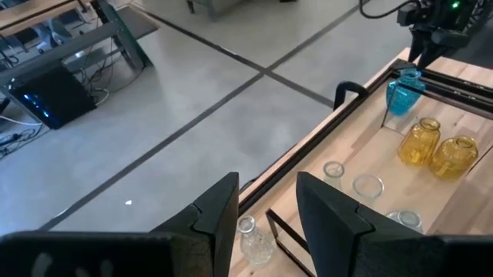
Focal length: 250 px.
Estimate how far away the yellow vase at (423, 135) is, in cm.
54.9
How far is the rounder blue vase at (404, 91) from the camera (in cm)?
66.9
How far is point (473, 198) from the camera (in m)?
0.533
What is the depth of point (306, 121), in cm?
192.1
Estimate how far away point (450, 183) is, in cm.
51.7
